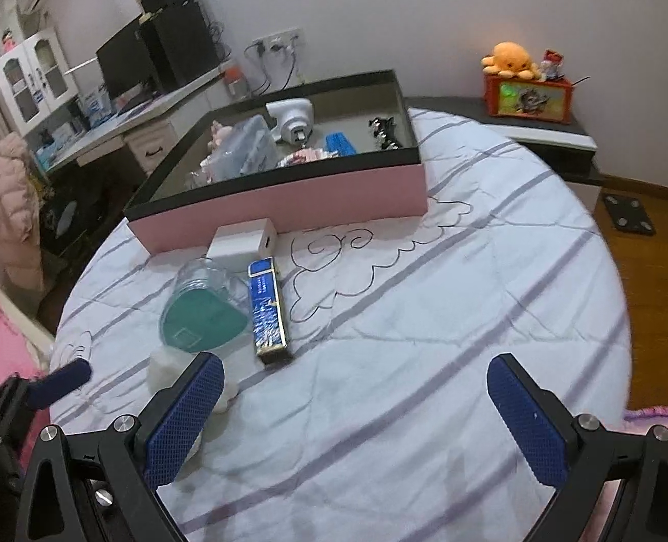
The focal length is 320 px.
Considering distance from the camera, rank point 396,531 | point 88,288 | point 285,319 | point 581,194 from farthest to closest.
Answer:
point 581,194 > point 88,288 > point 285,319 > point 396,531

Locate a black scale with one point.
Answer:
(630, 219)

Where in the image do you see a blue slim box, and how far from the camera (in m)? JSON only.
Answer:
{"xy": [267, 310], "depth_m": 0.196}

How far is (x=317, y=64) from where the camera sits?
3.801 ft

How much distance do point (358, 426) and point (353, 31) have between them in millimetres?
1357

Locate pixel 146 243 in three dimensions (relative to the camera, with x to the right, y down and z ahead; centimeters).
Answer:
(-19.6, -2.8, 28.6)

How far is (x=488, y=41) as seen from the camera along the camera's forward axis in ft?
2.848

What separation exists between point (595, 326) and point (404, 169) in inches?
6.51

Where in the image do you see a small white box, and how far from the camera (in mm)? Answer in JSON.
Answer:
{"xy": [242, 244], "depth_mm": 235}

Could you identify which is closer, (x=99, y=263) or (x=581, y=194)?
(x=99, y=263)

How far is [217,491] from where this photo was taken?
135 mm

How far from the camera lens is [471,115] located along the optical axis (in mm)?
965

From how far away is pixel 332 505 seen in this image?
121 millimetres

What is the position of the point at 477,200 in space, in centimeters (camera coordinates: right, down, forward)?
(11.4, -5.7, 23.0)

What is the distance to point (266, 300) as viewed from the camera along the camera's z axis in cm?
20.2

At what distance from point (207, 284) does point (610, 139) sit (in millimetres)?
1648

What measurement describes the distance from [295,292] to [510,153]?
0.245 meters

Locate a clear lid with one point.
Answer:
(203, 310)

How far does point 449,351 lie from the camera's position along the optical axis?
0.160 metres

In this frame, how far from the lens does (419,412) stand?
143 millimetres

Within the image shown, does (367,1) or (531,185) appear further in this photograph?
(367,1)

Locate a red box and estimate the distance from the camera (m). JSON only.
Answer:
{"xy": [528, 90], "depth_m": 0.802}
